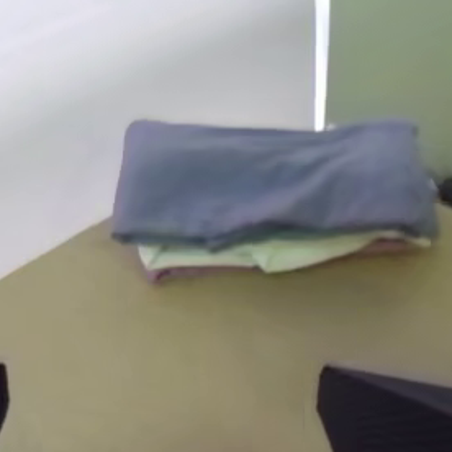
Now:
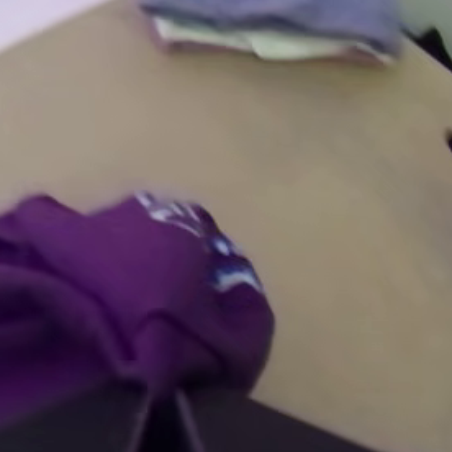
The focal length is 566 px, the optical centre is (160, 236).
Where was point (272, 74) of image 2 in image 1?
[287, 285]
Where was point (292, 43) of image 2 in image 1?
[303, 247]
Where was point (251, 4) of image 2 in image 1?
[243, 211]
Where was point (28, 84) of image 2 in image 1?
out of view
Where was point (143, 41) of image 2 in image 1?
[128, 273]
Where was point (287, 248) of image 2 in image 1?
out of view
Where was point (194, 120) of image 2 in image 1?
[186, 366]
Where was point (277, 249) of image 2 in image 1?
out of view
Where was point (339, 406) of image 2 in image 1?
out of view
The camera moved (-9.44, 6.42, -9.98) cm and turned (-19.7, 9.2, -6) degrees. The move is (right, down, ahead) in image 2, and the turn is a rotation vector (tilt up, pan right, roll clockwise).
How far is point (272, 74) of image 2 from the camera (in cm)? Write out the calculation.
Same point in image 1: (287, 285)
Lens distortion: too large to triangulate
Depth ≈ 63.9 cm
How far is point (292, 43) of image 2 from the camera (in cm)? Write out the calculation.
Same point in image 1: (303, 247)
Lens distortion: too large to triangulate
Depth ≈ 63.0 cm
